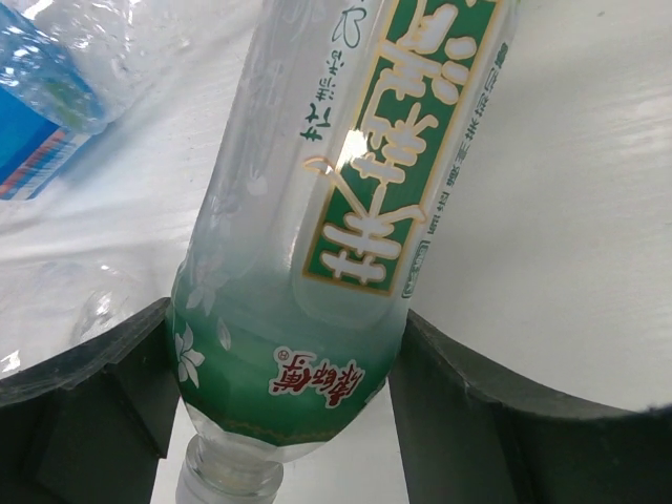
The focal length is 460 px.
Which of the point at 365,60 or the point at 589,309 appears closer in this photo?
the point at 365,60

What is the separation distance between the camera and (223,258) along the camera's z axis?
9.8cm

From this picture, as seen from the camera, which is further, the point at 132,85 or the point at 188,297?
the point at 132,85

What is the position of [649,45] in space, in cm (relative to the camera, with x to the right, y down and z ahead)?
(10.9, -7.2, 16.7)

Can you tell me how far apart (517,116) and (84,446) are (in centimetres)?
16.9

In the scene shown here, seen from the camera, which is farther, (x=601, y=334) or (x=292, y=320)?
(x=601, y=334)

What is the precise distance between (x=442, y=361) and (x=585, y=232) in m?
0.114

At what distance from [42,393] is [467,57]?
0.315ft

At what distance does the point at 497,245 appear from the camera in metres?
0.179

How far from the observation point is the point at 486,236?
179 mm

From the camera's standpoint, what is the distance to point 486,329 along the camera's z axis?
183mm

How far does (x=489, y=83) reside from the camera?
98 millimetres

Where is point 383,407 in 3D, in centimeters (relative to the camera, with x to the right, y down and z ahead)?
(1.9, 6.5, 19.0)

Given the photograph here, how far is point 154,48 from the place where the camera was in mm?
177

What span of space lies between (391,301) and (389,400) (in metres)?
0.102

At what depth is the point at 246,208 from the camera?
0.313 feet

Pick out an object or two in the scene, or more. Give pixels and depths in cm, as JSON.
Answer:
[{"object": "green-labelled bottle", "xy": [342, 210], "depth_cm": 9.3}, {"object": "white table", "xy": [605, 210], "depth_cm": 17.5}]

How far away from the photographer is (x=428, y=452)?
0.315 ft
